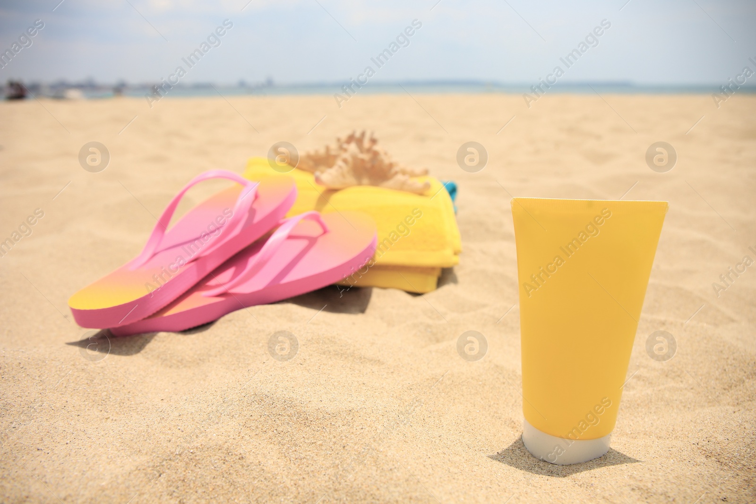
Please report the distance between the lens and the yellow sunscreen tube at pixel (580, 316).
It's roughly 25.9 cm from the lens.

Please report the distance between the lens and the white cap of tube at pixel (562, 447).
It's roughly 27.9 cm from the lens.

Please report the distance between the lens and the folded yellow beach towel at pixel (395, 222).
It's roughly 49.4 cm from the lens.

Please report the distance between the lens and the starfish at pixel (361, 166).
It's roughly 54.0 cm from the lens.

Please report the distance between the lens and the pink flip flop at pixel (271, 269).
It's roughly 43.3 cm from the lens.

